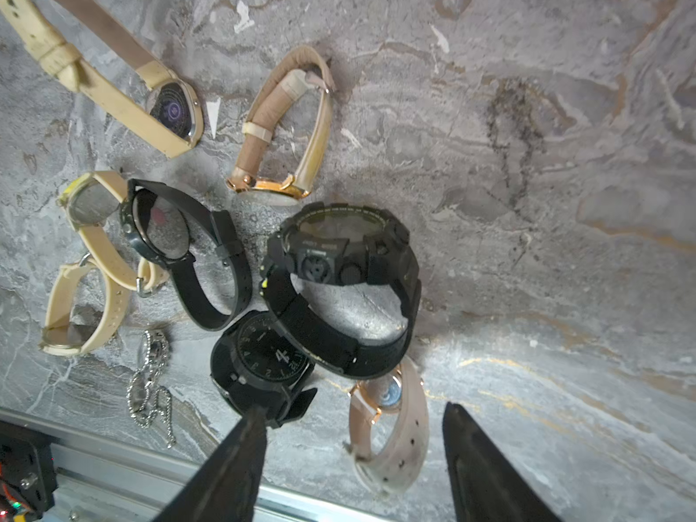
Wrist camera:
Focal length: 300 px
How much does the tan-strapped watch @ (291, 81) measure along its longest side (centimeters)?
around 6.7cm
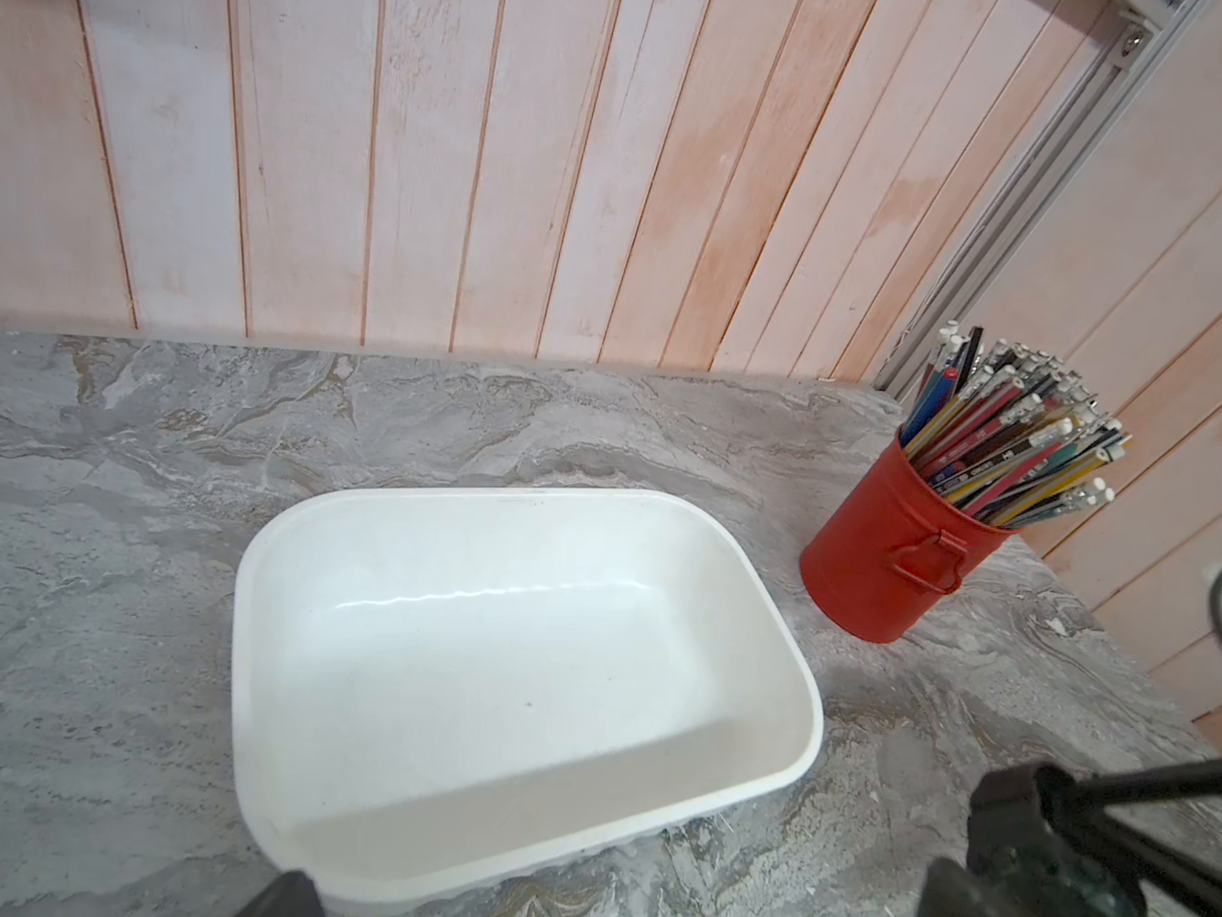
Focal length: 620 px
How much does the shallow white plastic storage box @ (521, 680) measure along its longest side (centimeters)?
around 23.7cm
